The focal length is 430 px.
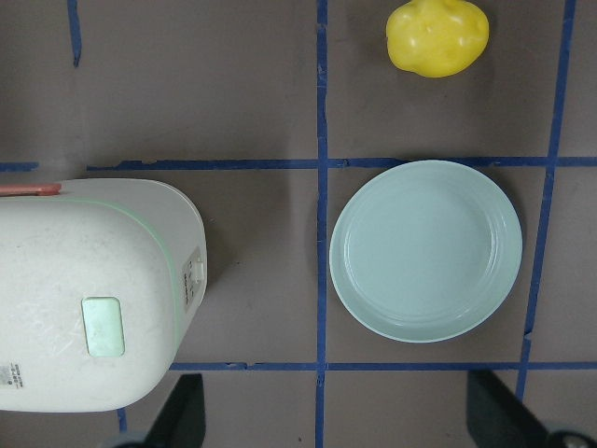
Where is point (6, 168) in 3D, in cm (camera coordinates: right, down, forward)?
(-31.7, -5.6, 45.5)

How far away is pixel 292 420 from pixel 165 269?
1.016 feet

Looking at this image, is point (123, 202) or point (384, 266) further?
point (384, 266)

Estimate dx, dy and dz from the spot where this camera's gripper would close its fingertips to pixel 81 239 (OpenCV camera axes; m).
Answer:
(-0.159, -0.048, 0.126)

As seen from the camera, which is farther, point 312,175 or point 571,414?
point 571,414

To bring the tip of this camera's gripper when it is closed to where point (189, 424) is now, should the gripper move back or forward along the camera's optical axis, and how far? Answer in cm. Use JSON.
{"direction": "back", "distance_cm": 3.2}

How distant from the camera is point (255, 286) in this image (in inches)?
19.02

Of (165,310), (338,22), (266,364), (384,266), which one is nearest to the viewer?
(165,310)

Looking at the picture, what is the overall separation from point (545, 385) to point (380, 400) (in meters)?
0.196

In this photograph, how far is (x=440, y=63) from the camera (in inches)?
15.17

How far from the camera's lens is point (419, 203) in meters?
0.448

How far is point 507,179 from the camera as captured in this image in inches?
17.73

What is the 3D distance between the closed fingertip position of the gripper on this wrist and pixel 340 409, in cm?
39.9

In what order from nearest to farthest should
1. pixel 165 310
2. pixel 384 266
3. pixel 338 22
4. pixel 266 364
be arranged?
pixel 165 310 → pixel 338 22 → pixel 384 266 → pixel 266 364

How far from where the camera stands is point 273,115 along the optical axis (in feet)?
1.435

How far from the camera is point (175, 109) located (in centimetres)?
43.8

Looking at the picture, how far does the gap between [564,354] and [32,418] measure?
0.651m

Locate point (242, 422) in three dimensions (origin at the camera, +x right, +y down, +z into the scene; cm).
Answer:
(-7.6, 24.6, 52.7)

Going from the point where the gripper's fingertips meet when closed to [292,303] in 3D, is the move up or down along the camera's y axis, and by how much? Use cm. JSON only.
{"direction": "down", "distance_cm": 3.3}

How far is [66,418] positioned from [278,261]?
0.339 metres

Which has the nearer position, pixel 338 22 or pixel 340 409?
pixel 338 22

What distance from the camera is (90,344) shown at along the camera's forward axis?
0.983 feet

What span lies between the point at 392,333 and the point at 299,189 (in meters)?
0.188

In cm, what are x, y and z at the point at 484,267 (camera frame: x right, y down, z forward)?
(19.3, 5.0, 46.2)

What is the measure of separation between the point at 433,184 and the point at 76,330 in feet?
1.121

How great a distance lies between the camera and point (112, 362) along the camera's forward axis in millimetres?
304

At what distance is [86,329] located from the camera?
0.975 ft
